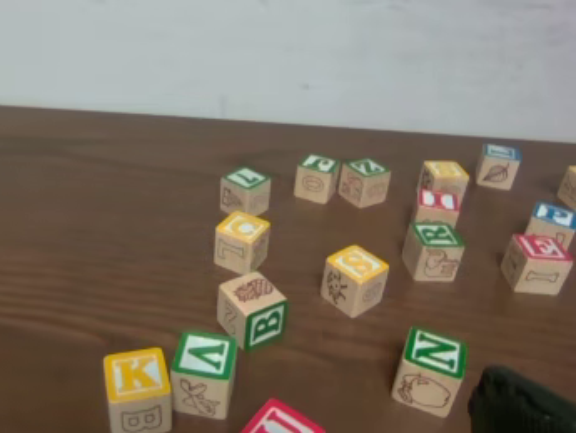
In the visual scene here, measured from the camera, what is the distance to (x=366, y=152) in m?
0.57

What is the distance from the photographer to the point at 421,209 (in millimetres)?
432

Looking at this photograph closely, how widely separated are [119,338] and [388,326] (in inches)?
6.63

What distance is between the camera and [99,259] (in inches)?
14.92

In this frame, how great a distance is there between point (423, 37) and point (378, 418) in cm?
41.5

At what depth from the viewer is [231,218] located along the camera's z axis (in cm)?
38.7

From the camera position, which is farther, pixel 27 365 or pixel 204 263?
pixel 204 263

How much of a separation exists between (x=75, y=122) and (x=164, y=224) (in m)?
0.23

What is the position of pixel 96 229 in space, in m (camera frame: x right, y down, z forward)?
(-0.150, 0.011, 0.409)

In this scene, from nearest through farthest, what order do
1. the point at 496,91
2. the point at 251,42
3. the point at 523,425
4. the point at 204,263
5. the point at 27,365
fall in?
1. the point at 523,425
2. the point at 27,365
3. the point at 204,263
4. the point at 251,42
5. the point at 496,91

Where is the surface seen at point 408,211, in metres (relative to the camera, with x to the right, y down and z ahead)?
(0.100, -0.005, 0.483)

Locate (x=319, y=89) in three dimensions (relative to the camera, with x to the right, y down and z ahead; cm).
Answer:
(3.3, -13.9, 60.4)

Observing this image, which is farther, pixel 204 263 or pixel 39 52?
pixel 39 52

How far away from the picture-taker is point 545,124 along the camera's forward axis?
0.64 metres

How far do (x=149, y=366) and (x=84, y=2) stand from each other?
435mm

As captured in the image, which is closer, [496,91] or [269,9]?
[269,9]

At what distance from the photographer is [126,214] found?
0.43 m

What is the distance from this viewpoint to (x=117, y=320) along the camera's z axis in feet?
1.09

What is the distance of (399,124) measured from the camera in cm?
62.9

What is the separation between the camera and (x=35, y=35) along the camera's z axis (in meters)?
0.56

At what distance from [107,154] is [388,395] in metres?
0.35

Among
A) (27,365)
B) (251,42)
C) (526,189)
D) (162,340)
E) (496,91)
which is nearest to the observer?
(27,365)

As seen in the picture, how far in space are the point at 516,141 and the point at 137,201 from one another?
0.42 metres
